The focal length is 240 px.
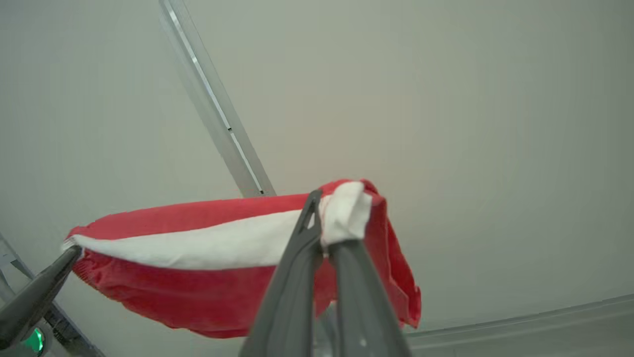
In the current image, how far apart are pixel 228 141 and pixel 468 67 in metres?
0.493

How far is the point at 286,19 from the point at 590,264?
0.770 metres

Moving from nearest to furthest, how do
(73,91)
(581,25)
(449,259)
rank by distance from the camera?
(581,25), (449,259), (73,91)

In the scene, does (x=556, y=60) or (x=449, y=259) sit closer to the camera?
(x=556, y=60)

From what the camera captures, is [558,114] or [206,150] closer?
[558,114]

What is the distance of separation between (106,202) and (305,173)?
59.0cm

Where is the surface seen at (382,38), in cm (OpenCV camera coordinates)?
(11.6, -24.4, 43.1)

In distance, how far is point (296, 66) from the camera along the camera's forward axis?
47.4 centimetres

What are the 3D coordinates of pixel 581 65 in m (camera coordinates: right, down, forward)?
(0.443, -0.186, 0.388)

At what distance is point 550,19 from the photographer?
0.377 metres

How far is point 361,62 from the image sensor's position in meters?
0.450

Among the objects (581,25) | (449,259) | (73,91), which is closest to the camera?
(581,25)

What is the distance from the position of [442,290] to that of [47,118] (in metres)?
1.101

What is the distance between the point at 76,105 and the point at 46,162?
236 mm

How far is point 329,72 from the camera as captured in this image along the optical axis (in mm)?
466

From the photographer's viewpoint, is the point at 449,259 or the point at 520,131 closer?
the point at 520,131

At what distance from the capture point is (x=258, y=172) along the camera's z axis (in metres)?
0.562

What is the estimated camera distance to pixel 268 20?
457 millimetres

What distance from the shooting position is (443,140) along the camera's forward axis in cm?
46.7

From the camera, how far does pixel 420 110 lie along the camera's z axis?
0.459m

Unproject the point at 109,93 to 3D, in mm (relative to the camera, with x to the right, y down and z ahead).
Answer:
(-496, -200, 574)

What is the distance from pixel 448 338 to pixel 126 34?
1.021 m

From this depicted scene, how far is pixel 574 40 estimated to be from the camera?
379 millimetres
